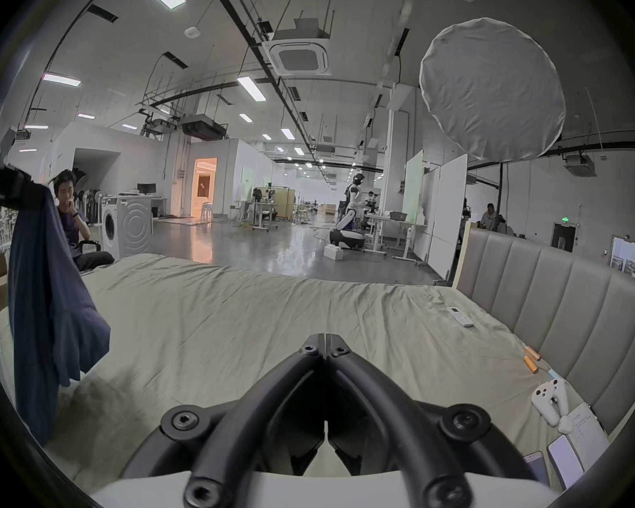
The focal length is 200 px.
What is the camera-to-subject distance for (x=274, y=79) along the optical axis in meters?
3.422

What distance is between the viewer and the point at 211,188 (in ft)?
22.064

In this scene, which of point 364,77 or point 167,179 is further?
point 167,179

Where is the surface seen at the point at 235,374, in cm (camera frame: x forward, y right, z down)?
(37.5, -18.1, 26.3)

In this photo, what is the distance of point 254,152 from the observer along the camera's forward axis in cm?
719.1

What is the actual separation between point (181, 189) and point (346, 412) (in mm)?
8468

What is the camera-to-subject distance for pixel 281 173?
23.730ft

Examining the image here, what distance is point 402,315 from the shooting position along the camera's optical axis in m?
0.698

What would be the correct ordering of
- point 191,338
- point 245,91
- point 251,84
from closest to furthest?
point 191,338 < point 251,84 < point 245,91

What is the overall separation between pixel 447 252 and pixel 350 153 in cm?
611.8

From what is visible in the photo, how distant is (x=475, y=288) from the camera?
789mm

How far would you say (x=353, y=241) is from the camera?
3983 mm

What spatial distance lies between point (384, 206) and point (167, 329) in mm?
5735

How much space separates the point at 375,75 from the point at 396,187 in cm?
339.5

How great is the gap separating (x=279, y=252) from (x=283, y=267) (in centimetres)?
82.9

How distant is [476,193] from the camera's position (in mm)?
6923

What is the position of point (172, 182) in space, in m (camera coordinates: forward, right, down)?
(5.789, -5.176, -2.471)

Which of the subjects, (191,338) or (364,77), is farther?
(364,77)

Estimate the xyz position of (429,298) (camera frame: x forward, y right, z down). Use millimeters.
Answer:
(845, 520, 211)

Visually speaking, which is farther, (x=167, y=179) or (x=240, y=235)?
(x=167, y=179)

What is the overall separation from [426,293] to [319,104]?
746.3cm

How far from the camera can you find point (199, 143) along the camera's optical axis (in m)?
6.219

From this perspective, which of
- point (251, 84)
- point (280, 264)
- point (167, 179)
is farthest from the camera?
point (167, 179)
